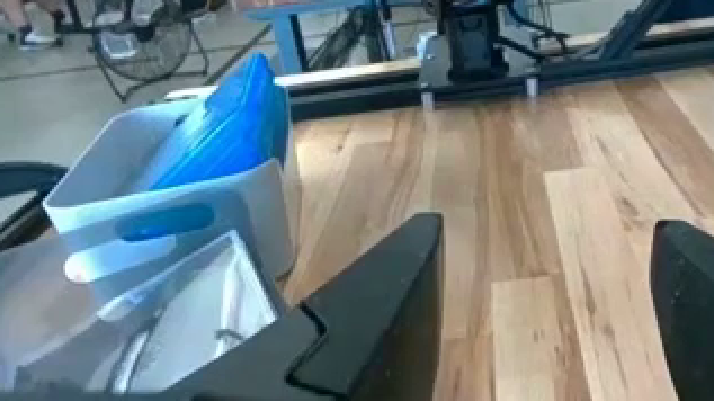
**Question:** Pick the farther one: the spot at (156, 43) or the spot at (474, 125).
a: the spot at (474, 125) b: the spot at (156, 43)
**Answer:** b: the spot at (156, 43)

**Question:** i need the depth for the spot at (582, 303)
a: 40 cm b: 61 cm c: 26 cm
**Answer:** a: 40 cm

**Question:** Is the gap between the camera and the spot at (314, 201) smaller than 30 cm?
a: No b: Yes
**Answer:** a: No

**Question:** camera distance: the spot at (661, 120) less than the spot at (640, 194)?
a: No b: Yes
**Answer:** a: No

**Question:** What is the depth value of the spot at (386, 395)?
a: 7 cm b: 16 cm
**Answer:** a: 7 cm

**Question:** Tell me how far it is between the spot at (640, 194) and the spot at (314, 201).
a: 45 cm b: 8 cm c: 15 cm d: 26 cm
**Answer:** d: 26 cm

